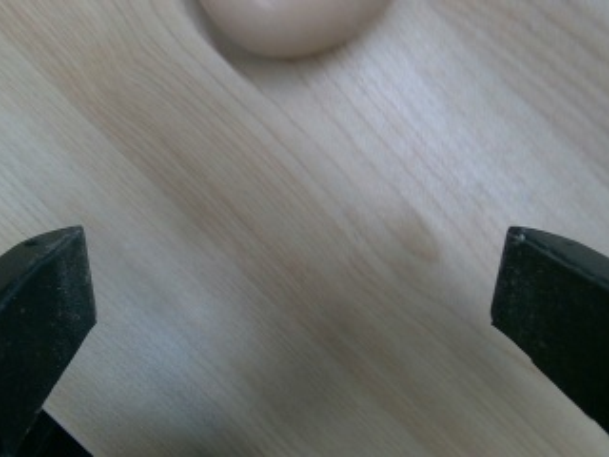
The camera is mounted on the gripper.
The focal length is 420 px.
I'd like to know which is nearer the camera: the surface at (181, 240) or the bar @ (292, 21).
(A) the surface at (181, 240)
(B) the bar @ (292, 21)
(B)

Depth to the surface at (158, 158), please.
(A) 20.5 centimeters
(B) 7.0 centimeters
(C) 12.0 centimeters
(C)

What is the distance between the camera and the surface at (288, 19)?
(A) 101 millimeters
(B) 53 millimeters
(A)

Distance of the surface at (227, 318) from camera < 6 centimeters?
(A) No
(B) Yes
(A)

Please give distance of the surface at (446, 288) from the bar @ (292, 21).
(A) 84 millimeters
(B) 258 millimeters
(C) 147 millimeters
(A)

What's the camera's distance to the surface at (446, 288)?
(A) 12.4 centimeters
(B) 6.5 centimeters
(A)

